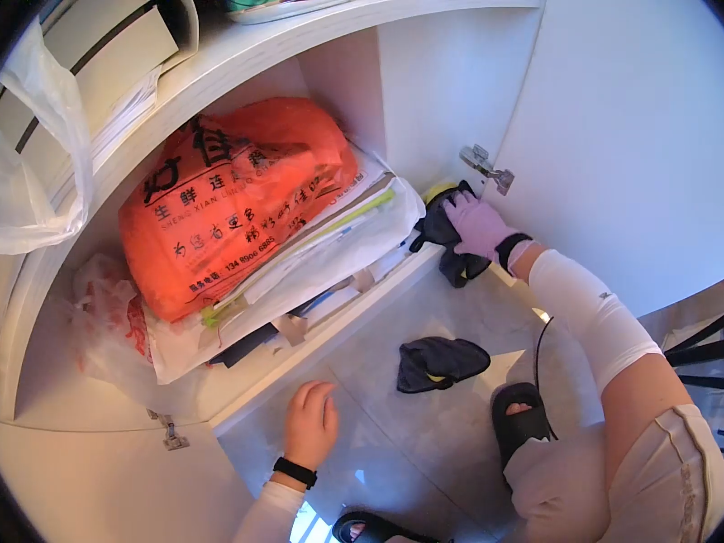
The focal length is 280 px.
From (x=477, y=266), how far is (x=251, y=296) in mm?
464

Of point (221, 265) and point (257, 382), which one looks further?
point (257, 382)

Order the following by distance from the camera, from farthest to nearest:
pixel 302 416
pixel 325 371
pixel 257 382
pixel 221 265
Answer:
1. pixel 325 371
2. pixel 257 382
3. pixel 302 416
4. pixel 221 265

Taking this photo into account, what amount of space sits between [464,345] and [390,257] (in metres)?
0.236

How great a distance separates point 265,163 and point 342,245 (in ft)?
0.581

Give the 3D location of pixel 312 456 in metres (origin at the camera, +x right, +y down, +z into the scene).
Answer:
(-0.074, 0.267, 0.333)

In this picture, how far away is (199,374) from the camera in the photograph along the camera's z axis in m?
0.451

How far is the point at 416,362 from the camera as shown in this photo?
0.516 metres

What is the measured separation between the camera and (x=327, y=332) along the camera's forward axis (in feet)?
1.608

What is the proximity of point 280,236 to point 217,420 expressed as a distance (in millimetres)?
421

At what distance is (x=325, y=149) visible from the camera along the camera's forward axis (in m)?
0.302

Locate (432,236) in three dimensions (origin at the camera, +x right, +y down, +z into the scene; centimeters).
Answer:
(12.8, -6.5, 49.5)

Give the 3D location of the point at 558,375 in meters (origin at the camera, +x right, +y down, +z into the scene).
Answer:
(0.429, 0.230, 0.468)

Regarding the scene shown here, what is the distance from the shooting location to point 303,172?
0.935 ft

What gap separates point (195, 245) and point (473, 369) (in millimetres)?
533

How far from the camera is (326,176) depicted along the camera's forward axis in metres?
0.314

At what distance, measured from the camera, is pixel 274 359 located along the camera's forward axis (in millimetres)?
472

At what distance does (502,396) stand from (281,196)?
0.543 m

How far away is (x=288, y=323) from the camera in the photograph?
395mm

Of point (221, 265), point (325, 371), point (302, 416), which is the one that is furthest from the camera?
point (325, 371)

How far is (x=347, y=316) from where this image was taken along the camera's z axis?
19.44 inches

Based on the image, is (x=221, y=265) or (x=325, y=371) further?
(x=325, y=371)
